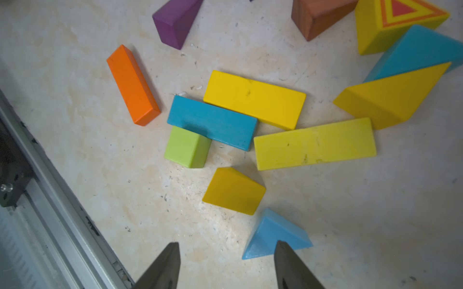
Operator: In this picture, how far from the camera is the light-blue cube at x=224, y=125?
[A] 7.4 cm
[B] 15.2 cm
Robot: [B] 15.2 cm
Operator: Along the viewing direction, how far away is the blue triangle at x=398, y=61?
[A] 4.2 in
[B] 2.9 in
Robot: [A] 4.2 in
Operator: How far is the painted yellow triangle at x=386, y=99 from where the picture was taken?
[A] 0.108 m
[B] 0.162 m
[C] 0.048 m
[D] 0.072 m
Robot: [A] 0.108 m
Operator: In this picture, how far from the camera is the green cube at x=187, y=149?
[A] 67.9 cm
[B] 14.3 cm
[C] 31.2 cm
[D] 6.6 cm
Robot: [B] 14.3 cm
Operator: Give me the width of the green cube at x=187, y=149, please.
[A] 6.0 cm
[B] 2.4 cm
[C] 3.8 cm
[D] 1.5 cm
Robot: [C] 3.8 cm
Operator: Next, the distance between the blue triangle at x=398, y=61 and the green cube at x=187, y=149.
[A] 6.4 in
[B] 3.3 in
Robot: [A] 6.4 in
